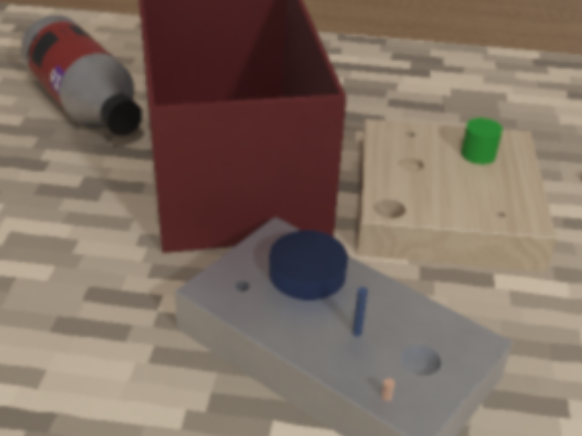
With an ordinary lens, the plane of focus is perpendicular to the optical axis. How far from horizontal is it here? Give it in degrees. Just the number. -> 52
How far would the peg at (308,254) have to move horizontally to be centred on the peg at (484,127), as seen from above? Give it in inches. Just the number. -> 7
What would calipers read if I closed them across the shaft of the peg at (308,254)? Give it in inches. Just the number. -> 2
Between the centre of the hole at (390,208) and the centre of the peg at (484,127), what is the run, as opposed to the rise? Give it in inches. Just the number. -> 4
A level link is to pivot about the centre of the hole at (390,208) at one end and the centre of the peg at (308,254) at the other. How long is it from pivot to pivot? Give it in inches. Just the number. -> 4
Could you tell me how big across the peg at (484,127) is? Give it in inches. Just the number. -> 1
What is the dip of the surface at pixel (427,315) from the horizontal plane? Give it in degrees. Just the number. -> 0
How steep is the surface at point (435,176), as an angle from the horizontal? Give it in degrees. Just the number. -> 0
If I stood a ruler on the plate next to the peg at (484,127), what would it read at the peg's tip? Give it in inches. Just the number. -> 1
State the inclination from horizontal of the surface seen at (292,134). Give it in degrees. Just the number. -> 90
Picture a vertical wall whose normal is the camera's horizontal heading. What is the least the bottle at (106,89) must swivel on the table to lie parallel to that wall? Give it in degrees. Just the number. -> 55
